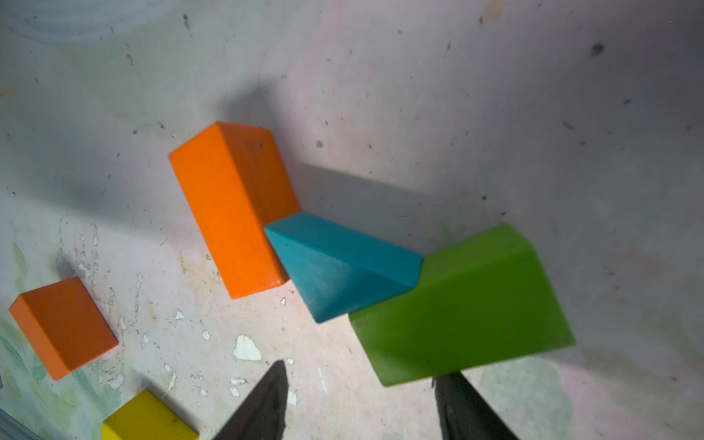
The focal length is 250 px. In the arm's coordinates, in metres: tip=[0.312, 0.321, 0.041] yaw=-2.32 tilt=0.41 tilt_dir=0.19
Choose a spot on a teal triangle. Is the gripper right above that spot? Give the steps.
Teal triangle: at (339, 267)
Spot straight below the gripper: (373, 323)
Error right in the picture ≈ -0.005 m
Error up in the picture ≈ 0.038 m
Picture right, in the arm's axes = (cos(yaw), sin(yaw)) = (cos(-2.32), sin(-2.32)) = (-0.681, -0.732)
Picture up, in the arm's axes = (-sin(yaw), cos(yaw)) = (0.732, -0.681)
Move = error right × picture right + error up × picture up = -0.005 × (-0.681, -0.732) + 0.038 × (0.732, -0.681) = (0.031, -0.022) m
Target = tip + move = (0.312, 0.321) + (0.031, -0.022) = (0.343, 0.299) m
Length of the move = √(0.031² + (-0.022)²) = 0.038 m
Lined up (within 0.02 m)? 0.038 ≥ 0.02, so no
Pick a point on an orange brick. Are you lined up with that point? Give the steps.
Orange brick: at (233, 206)
Spot straight below the gripper: (373, 323)
Error right in the picture ≈ -0.050 m
Error up in the picture ≈ 0.055 m
Picture right, in the arm's axes = (cos(yaw), sin(yaw)) = (cos(-2.32), sin(-2.32)) = (-0.681, -0.732)
Picture up, in the arm's axes = (-sin(yaw), cos(yaw)) = (0.732, -0.681)
Move = error right × picture right + error up × picture up = -0.050 × (-0.681, -0.732) + 0.055 × (0.732, -0.681) = (0.074, -0.001) m
Target = tip + move = (0.312, 0.321) + (0.074, -0.001) = (0.386, 0.320) m
Length of the move = √(0.074² + (-0.001)²) = 0.074 m
Lined up (within 0.02 m)? 0.074 ≥ 0.02, so no
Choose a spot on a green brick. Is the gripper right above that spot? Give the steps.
Green brick: at (461, 304)
Spot straight below the gripper: (373, 323)
Error right in the picture ≈ 0.034 m
Error up in the picture ≈ 0.032 m
Picture right, in the arm's axes = (cos(yaw), sin(yaw)) = (cos(-2.32), sin(-2.32)) = (-0.681, -0.732)
Picture up, in the arm's axes = (-sin(yaw), cos(yaw)) = (0.732, -0.681)
Move = error right × picture right + error up × picture up = 0.034 × (-0.681, -0.732) + 0.032 × (0.732, -0.681) = (0.000, -0.047) m
Target = tip + move = (0.312, 0.321) + (0.000, -0.047) = (0.312, 0.274) m
Length of the move = √(0.000² + (-0.047)²) = 0.047 m
Lined up (within 0.02 m)? 0.047 ≥ 0.02, so no
